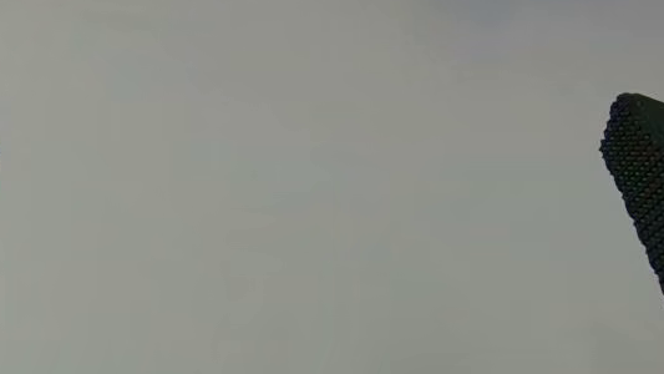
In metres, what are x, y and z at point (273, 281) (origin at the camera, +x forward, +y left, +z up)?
(0.292, 0.022, -0.034)

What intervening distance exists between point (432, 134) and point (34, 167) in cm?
17.5

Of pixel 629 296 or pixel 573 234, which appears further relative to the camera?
pixel 573 234

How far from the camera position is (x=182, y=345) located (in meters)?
0.266

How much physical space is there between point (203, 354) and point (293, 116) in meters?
0.140

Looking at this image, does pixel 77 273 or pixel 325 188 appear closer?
pixel 77 273

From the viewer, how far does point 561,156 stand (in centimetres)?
36.7

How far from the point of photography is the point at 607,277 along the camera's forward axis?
0.312 metres

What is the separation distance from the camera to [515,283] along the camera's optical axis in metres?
0.304

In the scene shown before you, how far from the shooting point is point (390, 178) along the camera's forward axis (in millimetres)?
343

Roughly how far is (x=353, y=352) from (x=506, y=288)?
2.56 inches

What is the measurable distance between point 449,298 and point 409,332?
0.075 ft

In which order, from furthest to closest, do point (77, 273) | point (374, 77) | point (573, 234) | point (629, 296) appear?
point (374, 77)
point (573, 234)
point (629, 296)
point (77, 273)

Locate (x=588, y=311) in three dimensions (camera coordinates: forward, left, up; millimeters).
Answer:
(298, -89, -43)

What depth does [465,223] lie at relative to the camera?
32.7 cm

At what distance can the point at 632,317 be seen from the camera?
0.976ft

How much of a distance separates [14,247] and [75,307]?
1.56 inches

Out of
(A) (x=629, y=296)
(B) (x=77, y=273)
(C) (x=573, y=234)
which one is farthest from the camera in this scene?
(C) (x=573, y=234)

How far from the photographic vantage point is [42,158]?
33.0 cm

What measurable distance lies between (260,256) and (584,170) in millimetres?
149

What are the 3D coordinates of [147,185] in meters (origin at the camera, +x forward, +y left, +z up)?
(0.324, 0.076, 0.001)

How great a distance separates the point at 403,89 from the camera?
0.398m
